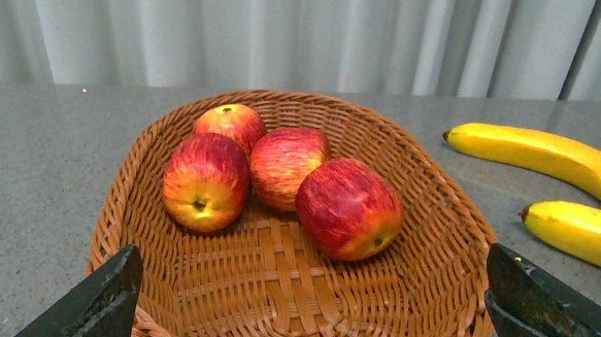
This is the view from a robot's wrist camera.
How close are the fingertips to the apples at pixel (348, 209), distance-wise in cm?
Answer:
16.6
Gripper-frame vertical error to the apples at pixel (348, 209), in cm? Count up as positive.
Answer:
-8.7
